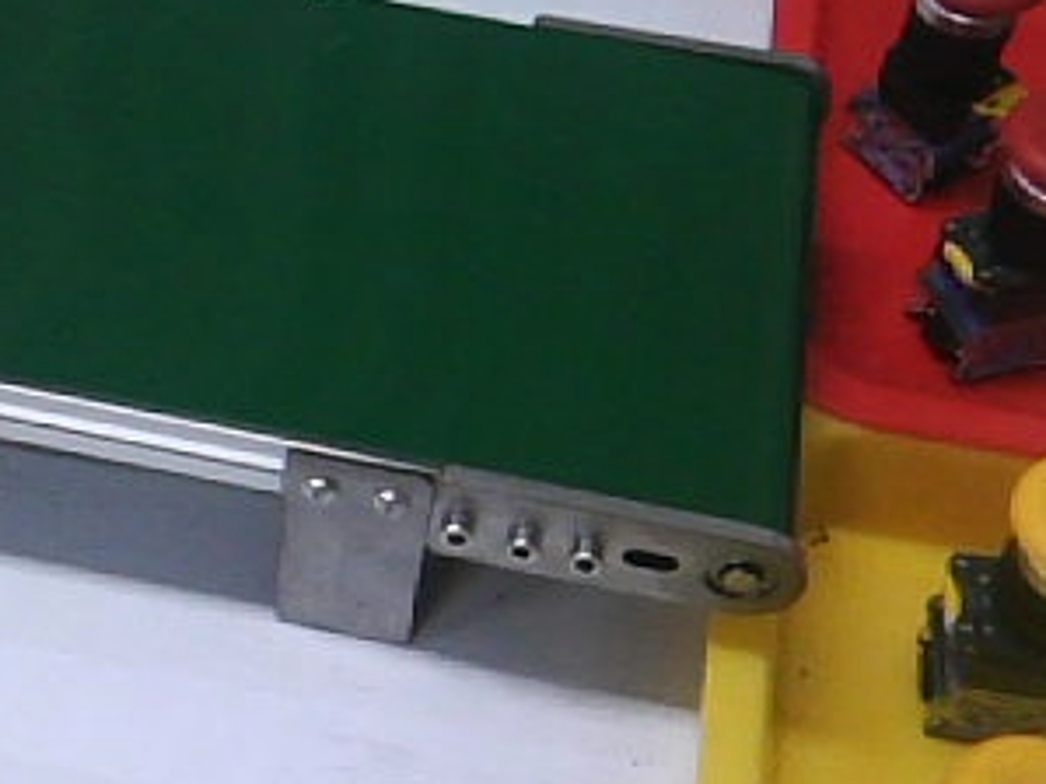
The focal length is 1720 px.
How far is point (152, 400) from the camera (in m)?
0.376
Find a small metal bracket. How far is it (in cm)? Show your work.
Position in the image: (351, 516)
Edge pixels: (286, 534), (423, 559)
Size in pixels = √((423 − 286)² + (559 − 534)²) = 139 px
Actual size ≈ 3.2 cm
Distance = focal length × actual size ÷ size in pixels = 1720 × 3.2 ÷ 139 = 39.6 cm
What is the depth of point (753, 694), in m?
0.394
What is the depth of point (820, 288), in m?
0.502
